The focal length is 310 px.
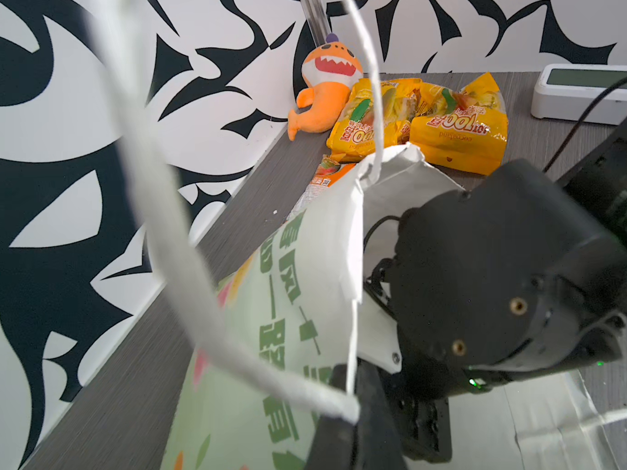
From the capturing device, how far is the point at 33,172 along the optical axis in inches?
15.90

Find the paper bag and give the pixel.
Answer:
[281, 279]

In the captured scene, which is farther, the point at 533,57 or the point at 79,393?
the point at 533,57

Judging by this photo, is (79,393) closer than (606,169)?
No

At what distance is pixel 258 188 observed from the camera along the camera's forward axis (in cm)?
57.8

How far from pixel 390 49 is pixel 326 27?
0.539ft

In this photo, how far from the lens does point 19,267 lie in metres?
0.417

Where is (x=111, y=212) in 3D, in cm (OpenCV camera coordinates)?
(-28.4, -3.3, 47.6)

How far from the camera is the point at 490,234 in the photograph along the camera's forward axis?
0.092m

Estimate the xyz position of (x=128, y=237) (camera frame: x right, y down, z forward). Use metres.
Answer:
(-0.272, 0.000, 0.499)

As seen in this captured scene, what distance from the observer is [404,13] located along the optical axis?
23.32 inches

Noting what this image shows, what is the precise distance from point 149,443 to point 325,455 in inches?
16.11

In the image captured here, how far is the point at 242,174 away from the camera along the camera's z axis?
0.638 metres

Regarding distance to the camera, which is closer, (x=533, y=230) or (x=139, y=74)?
(x=533, y=230)

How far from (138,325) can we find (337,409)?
1.633 ft

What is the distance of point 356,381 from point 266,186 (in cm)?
51.3

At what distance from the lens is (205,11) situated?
51.3 cm

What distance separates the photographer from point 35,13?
36.9 centimetres
